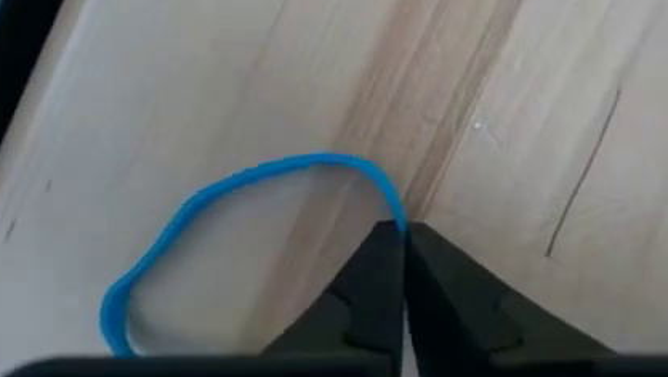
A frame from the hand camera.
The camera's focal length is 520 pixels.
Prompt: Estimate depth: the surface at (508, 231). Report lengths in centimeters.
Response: 9.5cm

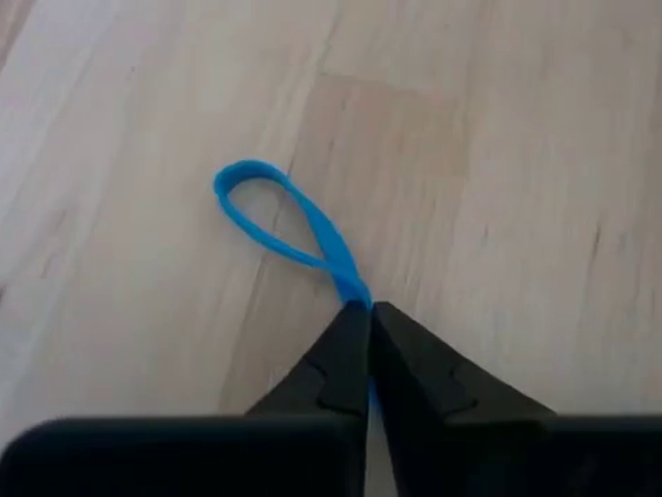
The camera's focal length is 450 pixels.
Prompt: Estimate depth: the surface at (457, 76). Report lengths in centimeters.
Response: 11.0cm

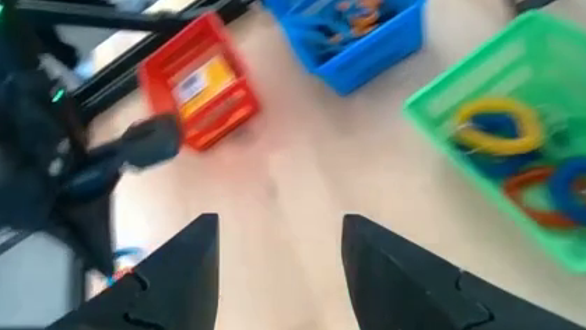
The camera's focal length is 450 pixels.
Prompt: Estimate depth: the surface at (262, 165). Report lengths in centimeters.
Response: 44.4cm

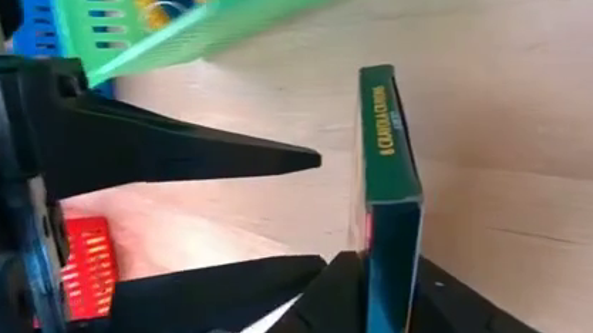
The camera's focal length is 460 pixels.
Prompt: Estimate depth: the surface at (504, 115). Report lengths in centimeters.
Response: 12.6cm

